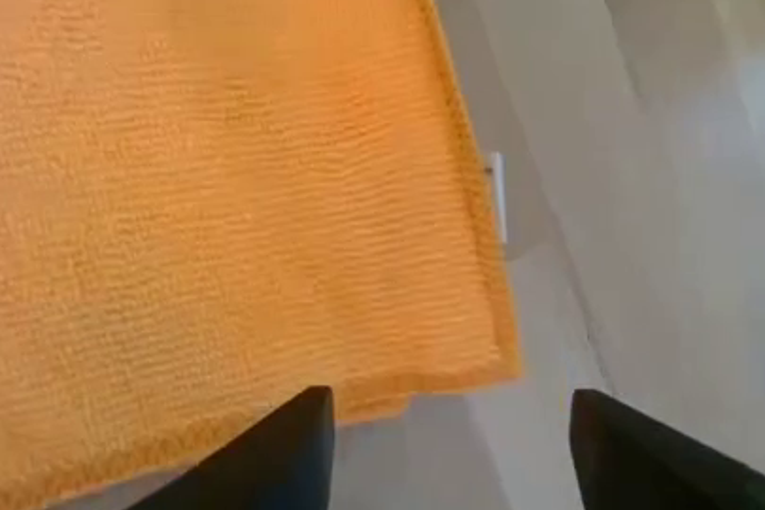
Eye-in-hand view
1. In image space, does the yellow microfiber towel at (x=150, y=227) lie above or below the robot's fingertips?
The yellow microfiber towel at (x=150, y=227) appears above the robot's fingertips in the picture.
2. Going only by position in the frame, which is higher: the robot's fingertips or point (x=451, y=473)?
In the frame, the robot's fingertips appear higher than point (x=451, y=473).
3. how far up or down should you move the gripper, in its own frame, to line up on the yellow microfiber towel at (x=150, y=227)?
It's 2.6 centimeters up.
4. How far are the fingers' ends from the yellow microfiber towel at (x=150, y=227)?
That's about 7.7 centimeters.
